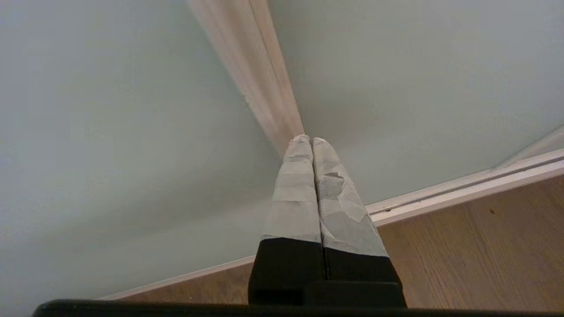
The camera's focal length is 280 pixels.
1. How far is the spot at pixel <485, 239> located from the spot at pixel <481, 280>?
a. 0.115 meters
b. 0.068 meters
a.
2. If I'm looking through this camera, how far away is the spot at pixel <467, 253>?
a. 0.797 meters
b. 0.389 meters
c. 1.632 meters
a.
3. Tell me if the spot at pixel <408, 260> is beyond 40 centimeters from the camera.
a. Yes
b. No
a.
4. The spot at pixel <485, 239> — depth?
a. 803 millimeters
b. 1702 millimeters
a.
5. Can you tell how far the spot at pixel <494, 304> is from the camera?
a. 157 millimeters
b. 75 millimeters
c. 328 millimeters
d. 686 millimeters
d.
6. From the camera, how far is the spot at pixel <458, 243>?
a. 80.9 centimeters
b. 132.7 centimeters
a.
